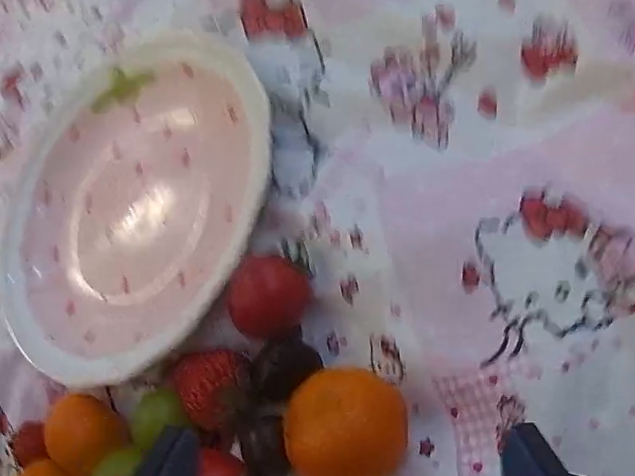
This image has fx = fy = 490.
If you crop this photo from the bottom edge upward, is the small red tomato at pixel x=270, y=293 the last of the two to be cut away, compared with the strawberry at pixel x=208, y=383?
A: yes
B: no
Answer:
A
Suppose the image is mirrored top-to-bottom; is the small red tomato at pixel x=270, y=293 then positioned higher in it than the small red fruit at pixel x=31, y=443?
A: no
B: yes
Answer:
A
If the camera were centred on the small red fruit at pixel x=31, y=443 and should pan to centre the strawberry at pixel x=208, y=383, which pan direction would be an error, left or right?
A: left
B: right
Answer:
A
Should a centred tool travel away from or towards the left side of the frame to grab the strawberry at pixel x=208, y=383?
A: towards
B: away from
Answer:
A
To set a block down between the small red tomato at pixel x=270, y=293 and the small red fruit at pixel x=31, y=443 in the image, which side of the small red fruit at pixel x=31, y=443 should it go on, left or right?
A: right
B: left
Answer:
A
